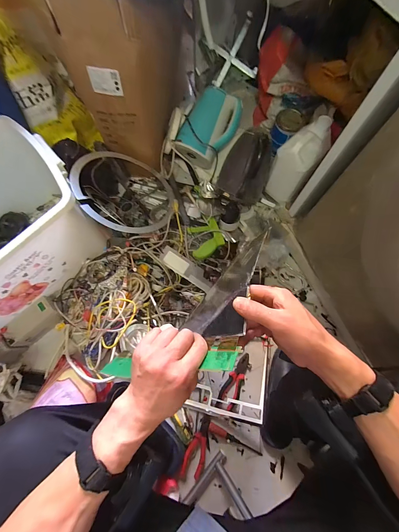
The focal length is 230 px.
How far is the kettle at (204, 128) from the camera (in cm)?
82.7
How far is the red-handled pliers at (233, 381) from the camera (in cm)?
72.9
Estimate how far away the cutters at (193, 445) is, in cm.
67.1
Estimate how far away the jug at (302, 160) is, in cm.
73.0
